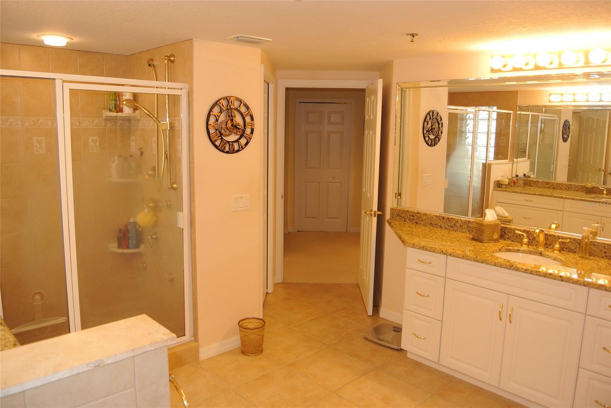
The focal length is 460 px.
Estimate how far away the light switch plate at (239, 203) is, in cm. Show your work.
Endpoints: (231, 203), (250, 203)
Actual size: about 13.6 cm
Size in pixels = 250 - 231 = 19 px
Distance = focal length * actual size / size in pixels = 460 * 13.6 / 19 = 329.3 cm
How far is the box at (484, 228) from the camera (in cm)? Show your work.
Endpoints: (472, 230), (500, 230)
Actual size: about 20.3 cm
Size in pixels = 500 - 472 = 28 px
Distance = focal length * actual size / size in pixels = 460 * 20.3 / 28 = 333.5 cm
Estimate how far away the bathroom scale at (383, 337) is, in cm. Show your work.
Endpoints: (363, 334), (401, 346)
Actual size: about 31.6 cm
Size in pixels = sqrt((401 - 363)^2 + (346 - 334)^2) = 40 px
Distance = focal length * actual size / size in pixels = 460 * 31.6 / 40 = 363.4 cm
